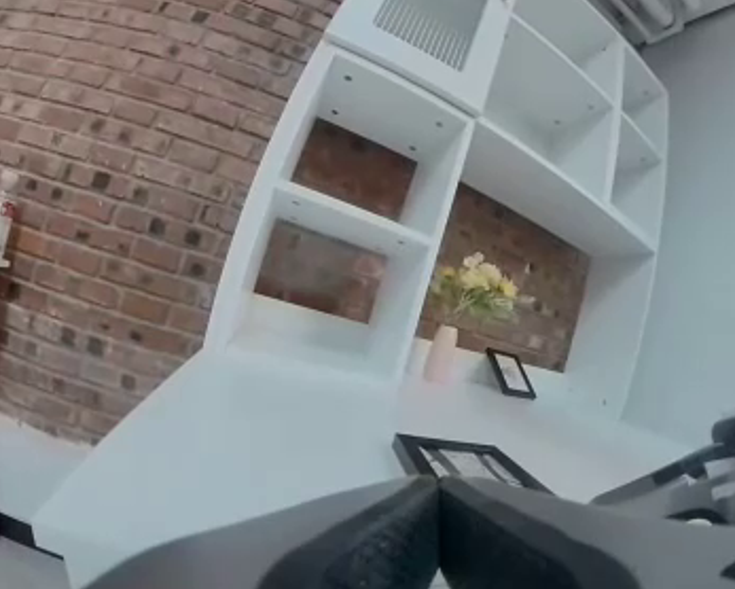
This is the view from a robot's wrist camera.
Please tell me the depth of the surface at [221, 456] as seen from the camera. -> 19.2cm or so.
how far away is the surface at [600, 265] from the camera in this shot -> The depth is 86.9cm.
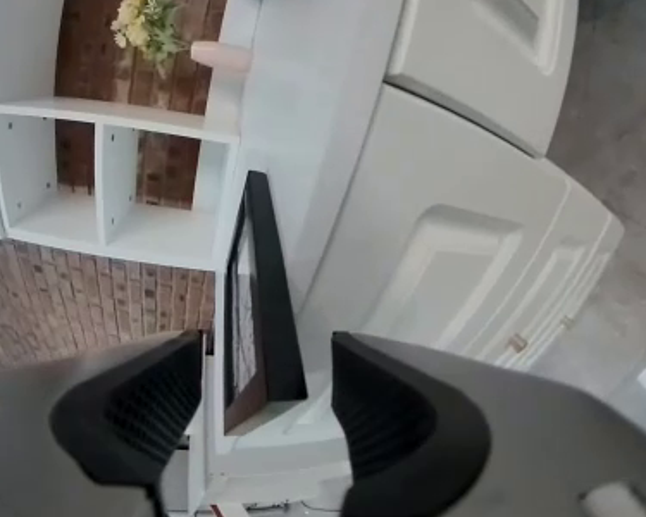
Please tell me the depth of the surface at [421, 193] as seen from the camera. -> 12.7cm or so.
how far away is the surface at [372, 124] from the camera in this shot -> The depth is 9.7cm.
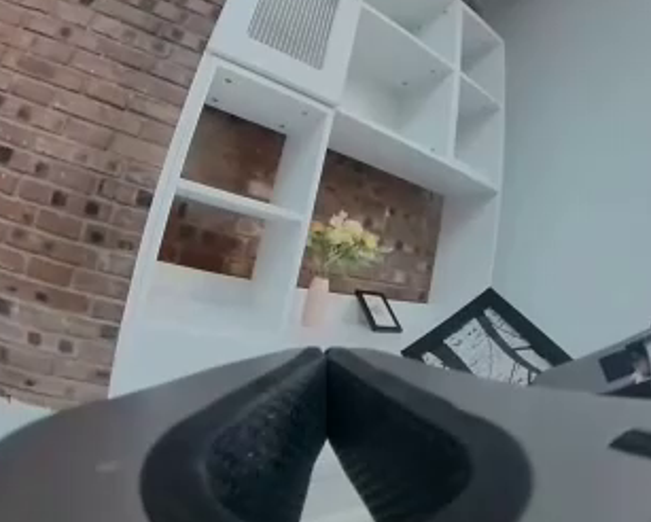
Please tell me the depth of the surface at [476, 39] as seen from the camera. -> 97.5cm or so.
how far away is the surface at [416, 240] from the camera in this shot -> The depth is 124.6cm.
